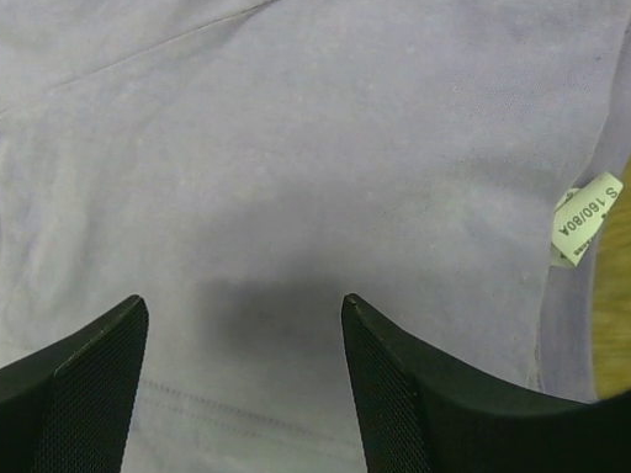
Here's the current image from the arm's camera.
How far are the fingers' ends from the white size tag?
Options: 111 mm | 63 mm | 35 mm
111 mm
